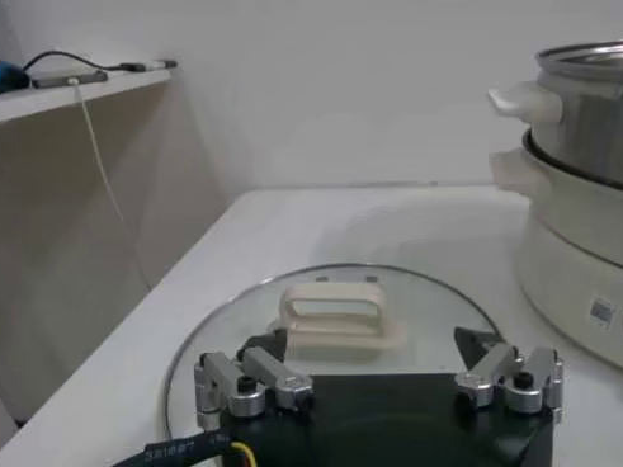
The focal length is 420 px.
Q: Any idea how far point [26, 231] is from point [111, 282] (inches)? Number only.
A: 7.6
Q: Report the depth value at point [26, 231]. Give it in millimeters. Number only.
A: 904
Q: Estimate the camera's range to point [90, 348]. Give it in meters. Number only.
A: 1.034
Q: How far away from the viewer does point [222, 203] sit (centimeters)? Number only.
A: 78.5
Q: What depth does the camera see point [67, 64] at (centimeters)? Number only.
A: 57.4
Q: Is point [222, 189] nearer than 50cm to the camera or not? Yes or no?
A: no
